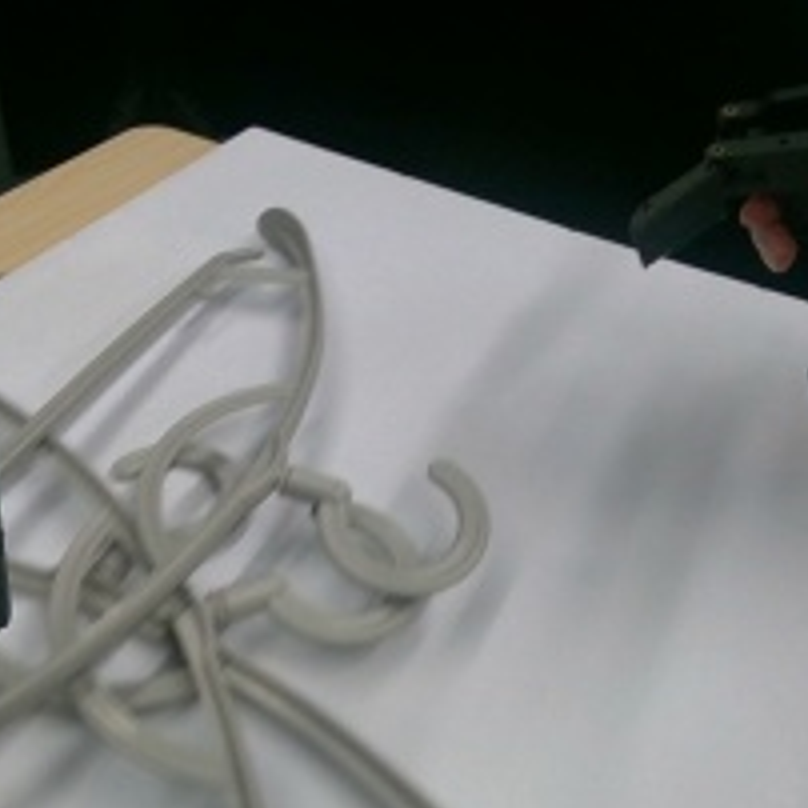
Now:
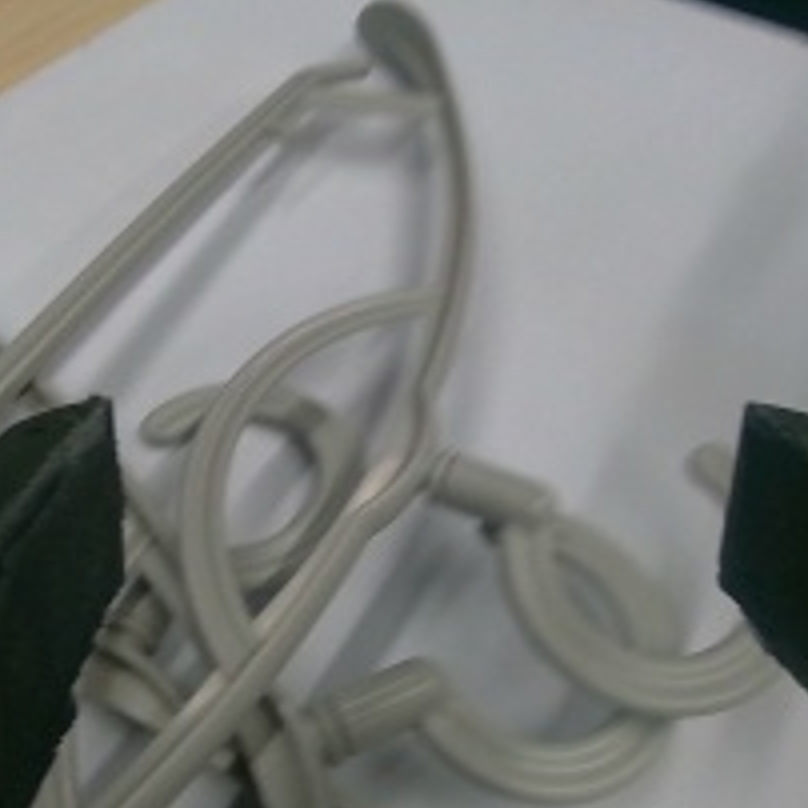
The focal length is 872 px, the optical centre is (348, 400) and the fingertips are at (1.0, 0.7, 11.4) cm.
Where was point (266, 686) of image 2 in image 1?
[179, 583]
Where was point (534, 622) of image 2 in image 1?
[333, 547]
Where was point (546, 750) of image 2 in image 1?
[345, 617]
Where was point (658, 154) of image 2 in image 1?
[458, 304]
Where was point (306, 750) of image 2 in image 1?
[206, 617]
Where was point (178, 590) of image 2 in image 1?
[135, 548]
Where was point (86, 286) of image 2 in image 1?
[82, 381]
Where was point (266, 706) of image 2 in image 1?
[180, 593]
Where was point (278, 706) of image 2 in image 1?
[189, 593]
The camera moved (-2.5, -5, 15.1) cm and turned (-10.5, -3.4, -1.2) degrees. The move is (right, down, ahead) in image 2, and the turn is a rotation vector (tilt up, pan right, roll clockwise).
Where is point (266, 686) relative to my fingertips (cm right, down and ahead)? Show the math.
In image 1: (179, 583)
Lens distortion: small
Corrected for the turn = (179, 583) rotated by (10.5, 3.4, 1.2) degrees = (233, 417)
Parallax in y = 417 - 686 = -269 px
Pixels from centre = 417 - 400 = 17 px
Depth = (focal length * move down - pixels from centre * move ahead) / parallax = (872 * (-5) - 17 * 15.1) / (-269) = (-4360 - 256.7) / (-269) = -4616.7 / (-269) = 17.2 cm
Right of the camera = (x - centre x) * depth / focal length = (266 - 348) * 17.2 / 872 = -1.6 cm
Down from the camera = (y - centre y) * depth / focal length = (686 - 400) * 17.2 / 872 = 5.6 cm
From the fingertips = (right, down, depth) - fingertips = (-1.6, 5.6, 17.2) - (1.0, 0.7, 11.4) = (-2.6, 4.9, 5.8) cm
Between the fingers? no
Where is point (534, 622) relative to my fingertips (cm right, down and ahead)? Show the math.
In image 1: (333, 547)
Lens distortion: small
Corrected for the turn = (333, 547) rotated by (10.5, 3.4, 1.2) degrees = (383, 386)
Parallax in y = 386 - 622 = -236 px
Pixels from centre = 386 - 400 = -14 px
Depth = (focal length * move down - pixels from centre * move ahead) / parallax = (872 * (-5) - (-14) * 15.1) / (-236) = (-4360 - (-211.4)) / (-236) = -4148.6 / (-236) = 17.6 cm
Right of the camera = (x - centre x) * depth / focal length = (534 - 348) * 17.6 / 872 = 3.8 cm
Down from the camera = (y - centre y) * depth / focal length = (622 - 400) * 17.6 / 872 = 4.5 cm
From the fingertips = (right, down, depth) - fingertips = (3.8, 4.5, 17.6) - (1.0, 0.7, 11.4) = (2.8, 3.8, 6.2) cm
Between the fingers? no
